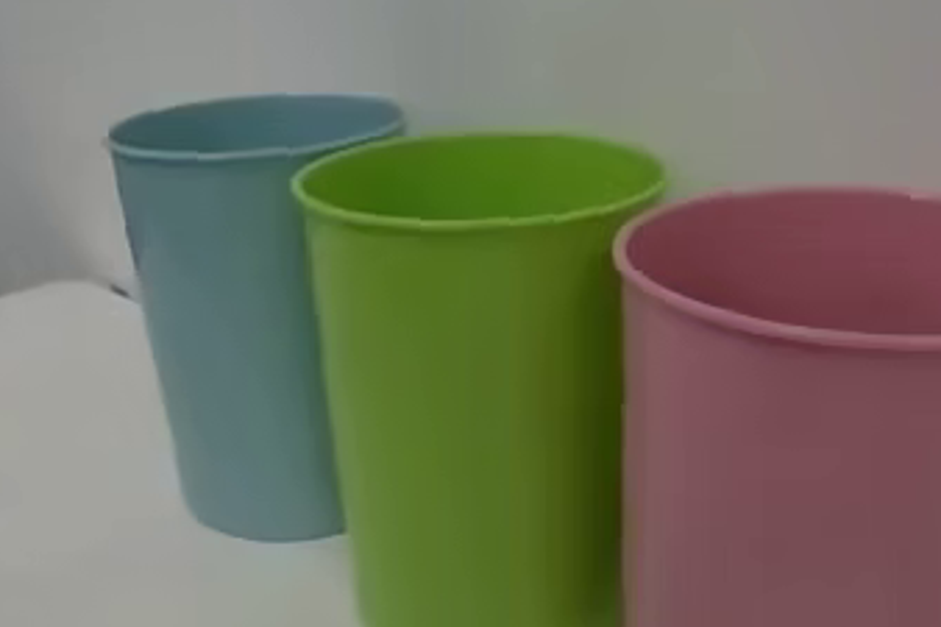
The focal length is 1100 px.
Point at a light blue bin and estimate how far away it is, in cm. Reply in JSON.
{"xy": [246, 324], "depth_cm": 55.6}
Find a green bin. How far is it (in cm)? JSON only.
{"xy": [477, 408], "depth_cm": 44.2}
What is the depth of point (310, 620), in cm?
55.8
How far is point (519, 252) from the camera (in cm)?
40.7
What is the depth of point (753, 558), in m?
0.351
